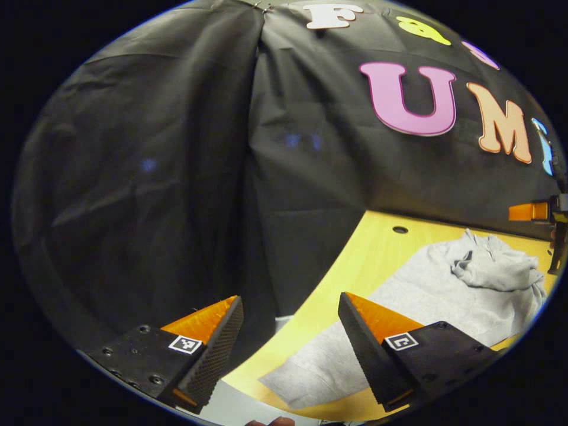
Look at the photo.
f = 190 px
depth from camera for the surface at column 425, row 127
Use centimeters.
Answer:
approx. 42.0 centimeters
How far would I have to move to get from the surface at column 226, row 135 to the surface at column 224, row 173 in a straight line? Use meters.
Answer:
approx. 0.124 meters
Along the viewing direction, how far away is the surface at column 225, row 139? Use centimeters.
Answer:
approx. 47.3 centimeters
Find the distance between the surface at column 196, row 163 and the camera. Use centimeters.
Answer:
approx. 39.1 centimeters
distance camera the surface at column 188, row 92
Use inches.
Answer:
approx. 12.2 inches
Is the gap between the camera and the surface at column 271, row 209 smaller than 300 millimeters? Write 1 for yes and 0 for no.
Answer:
0
